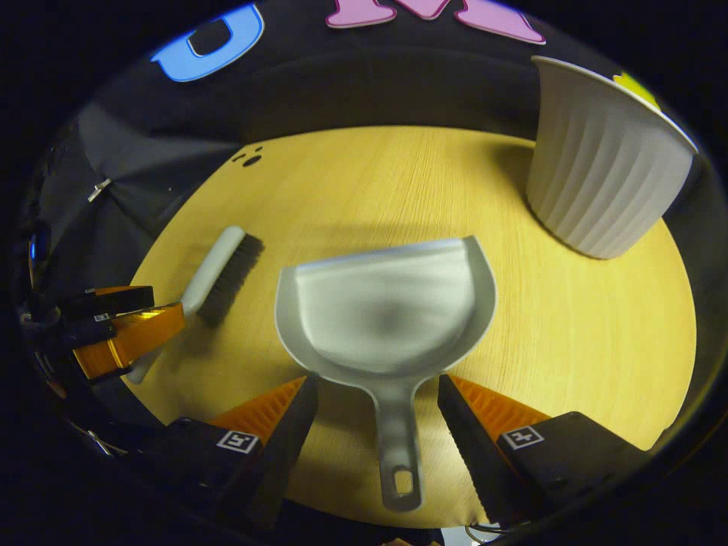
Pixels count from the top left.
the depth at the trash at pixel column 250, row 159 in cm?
Approximately 49.9 centimetres
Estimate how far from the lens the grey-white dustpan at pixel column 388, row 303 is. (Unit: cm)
Approximately 21.8 centimetres
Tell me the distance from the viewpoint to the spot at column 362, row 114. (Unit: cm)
Approximately 44.3 centimetres
